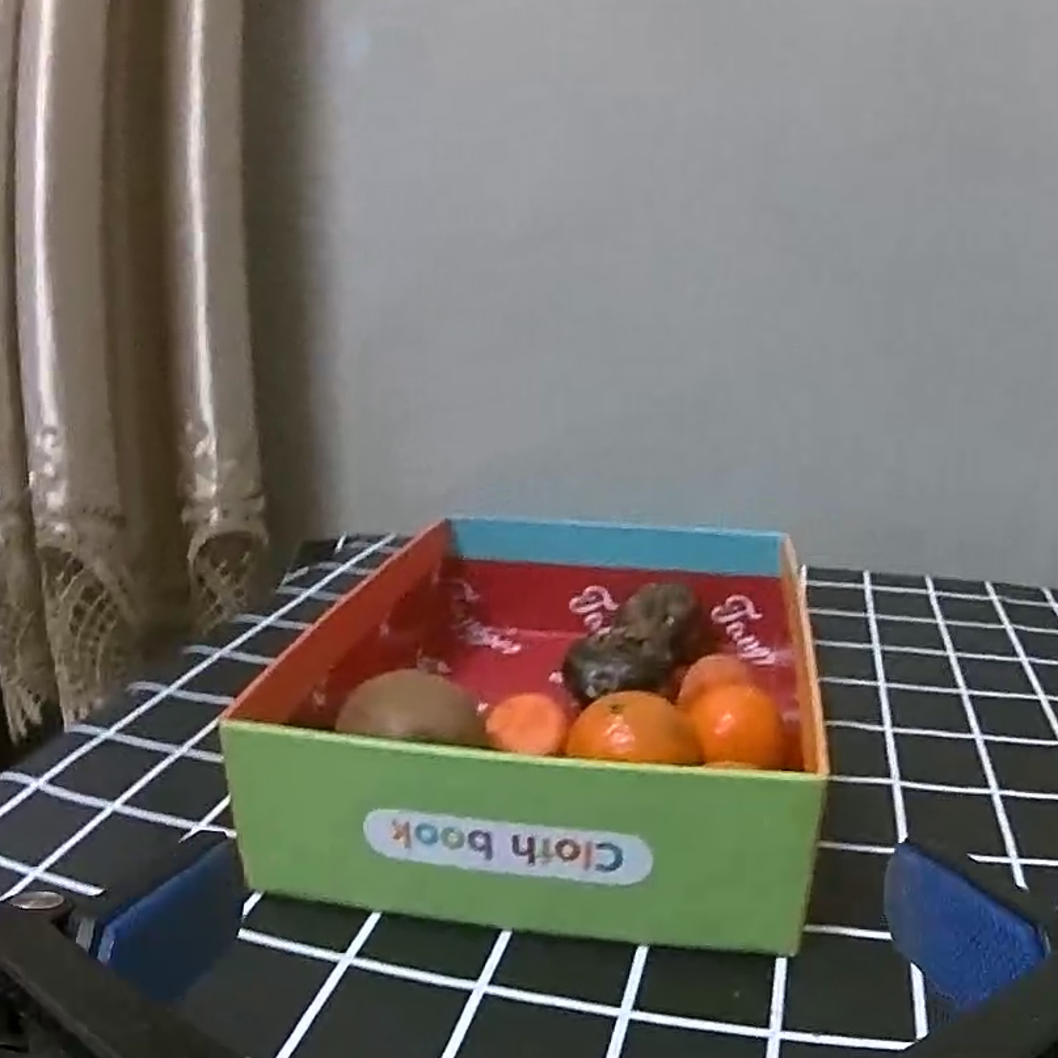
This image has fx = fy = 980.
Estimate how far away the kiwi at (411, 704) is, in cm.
31.2
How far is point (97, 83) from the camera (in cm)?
52.3
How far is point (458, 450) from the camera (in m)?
0.674
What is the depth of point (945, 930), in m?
0.114
